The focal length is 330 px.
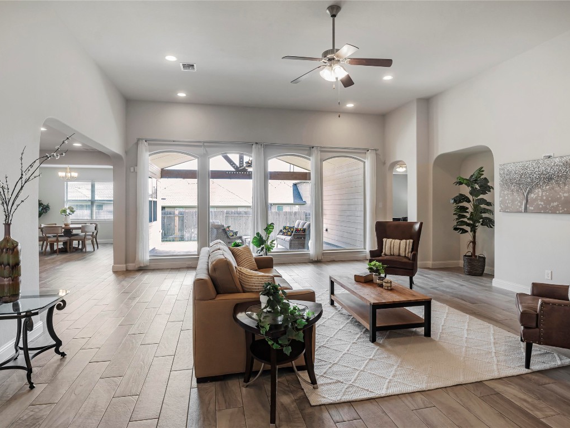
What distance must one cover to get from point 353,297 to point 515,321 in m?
1.75

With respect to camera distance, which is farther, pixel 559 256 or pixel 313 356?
pixel 559 256

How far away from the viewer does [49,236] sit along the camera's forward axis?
350 inches

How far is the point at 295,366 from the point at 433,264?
505 centimetres

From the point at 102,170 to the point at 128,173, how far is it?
6262 millimetres

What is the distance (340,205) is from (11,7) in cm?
652

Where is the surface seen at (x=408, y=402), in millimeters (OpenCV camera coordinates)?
(817, 1237, 2133)

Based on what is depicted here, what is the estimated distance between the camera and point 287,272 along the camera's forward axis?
245 inches

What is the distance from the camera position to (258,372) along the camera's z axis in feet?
8.20

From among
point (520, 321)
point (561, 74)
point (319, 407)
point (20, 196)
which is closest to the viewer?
point (319, 407)

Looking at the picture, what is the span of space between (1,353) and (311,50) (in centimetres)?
463

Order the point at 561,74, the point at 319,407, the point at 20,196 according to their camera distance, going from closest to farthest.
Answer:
the point at 319,407
the point at 20,196
the point at 561,74

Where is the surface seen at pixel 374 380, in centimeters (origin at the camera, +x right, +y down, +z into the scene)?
(66, 122, 238)

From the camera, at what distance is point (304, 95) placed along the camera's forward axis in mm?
6197

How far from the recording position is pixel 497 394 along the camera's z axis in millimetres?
2194

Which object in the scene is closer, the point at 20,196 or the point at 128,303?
the point at 20,196

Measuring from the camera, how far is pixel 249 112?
691 cm

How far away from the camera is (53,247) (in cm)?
938

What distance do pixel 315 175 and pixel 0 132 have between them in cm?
537

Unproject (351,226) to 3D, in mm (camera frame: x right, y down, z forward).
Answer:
(1609, 299, 7828)

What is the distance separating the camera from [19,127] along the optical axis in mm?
2923

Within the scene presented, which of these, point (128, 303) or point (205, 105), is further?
point (205, 105)

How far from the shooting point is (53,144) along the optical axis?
859 centimetres
